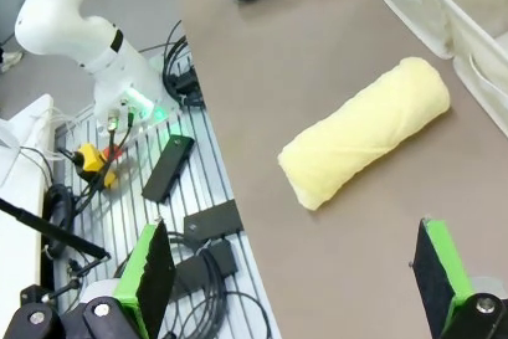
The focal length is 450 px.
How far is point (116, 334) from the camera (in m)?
0.086
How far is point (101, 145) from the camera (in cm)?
100.9
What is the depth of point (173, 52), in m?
1.070
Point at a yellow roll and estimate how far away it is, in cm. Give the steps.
Pixel: (386, 112)
Opposite edges: (291, 184), (437, 73)
Span in pixels = √((437 - 291)² + (184 - 73)²) = 183 px
True span ≈ 21.8 cm
Depth = focal length × true span / span in pixels = 450 × 21.8 / 183 = 53.6 cm
